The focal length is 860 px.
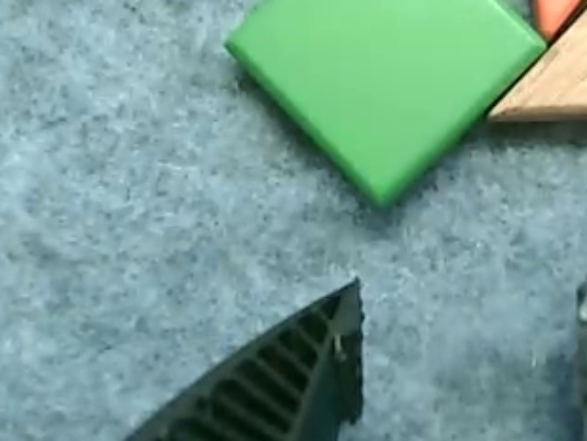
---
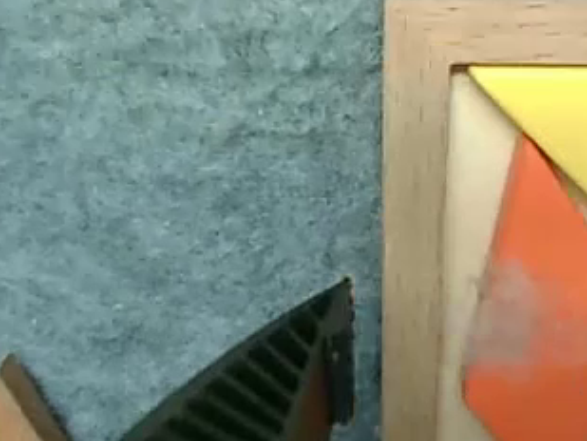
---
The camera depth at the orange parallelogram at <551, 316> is 0.144 meters.
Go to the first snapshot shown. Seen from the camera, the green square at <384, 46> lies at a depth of 0.126 meters.
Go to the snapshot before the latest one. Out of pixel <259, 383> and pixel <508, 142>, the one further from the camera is pixel <508, 142>.
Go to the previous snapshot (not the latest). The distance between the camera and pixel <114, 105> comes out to 0.142 meters.
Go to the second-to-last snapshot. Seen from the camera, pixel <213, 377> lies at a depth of 0.105 meters.
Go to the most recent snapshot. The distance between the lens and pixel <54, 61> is 0.145 meters.
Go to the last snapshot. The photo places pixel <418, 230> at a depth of 0.141 meters.
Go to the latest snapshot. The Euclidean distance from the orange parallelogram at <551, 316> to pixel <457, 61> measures 0.048 meters.
